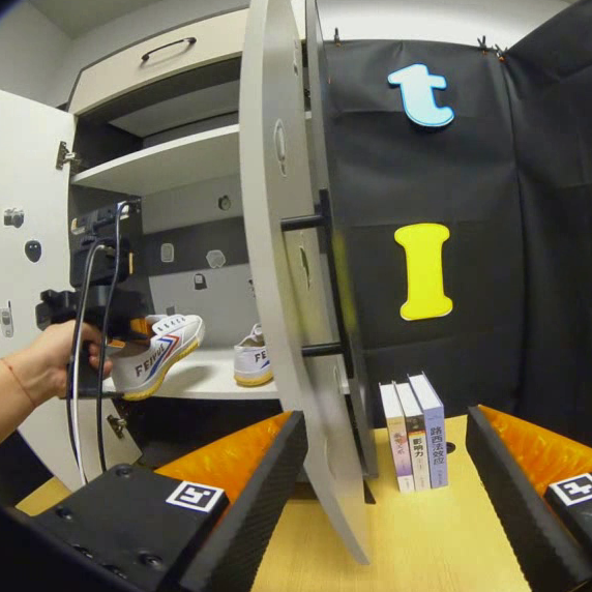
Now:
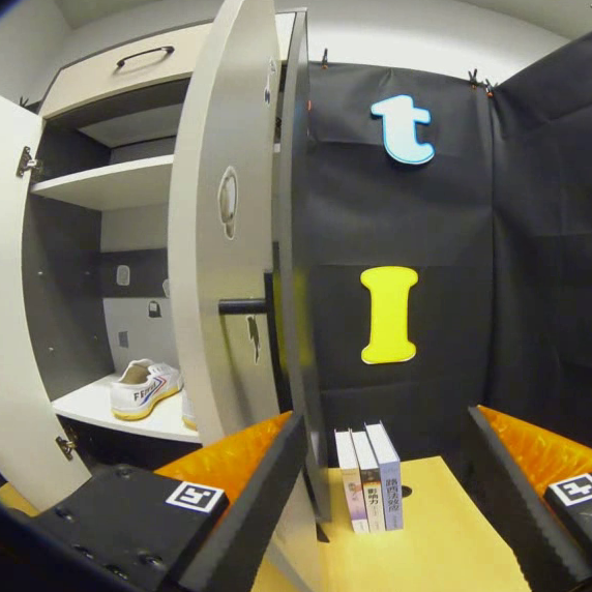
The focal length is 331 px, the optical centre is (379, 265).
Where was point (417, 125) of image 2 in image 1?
[434, 91]
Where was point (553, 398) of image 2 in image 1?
[588, 348]
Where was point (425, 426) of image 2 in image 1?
[466, 380]
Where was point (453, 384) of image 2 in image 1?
[491, 338]
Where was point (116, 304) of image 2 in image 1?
[162, 281]
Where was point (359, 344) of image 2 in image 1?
[398, 300]
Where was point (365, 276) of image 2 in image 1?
[399, 234]
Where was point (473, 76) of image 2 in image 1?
[482, 42]
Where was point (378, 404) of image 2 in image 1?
[419, 360]
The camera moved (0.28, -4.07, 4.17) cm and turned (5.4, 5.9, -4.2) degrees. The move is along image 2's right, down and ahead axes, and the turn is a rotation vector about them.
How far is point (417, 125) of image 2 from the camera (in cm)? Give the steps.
Match in image 1: (434, 91)
Lens distortion: too large to triangulate
Estimated depth ~ 100.6 cm
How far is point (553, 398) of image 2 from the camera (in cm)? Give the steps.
Match in image 1: (588, 348)
Lens distortion: too large to triangulate
Estimated depth ~ 76.3 cm
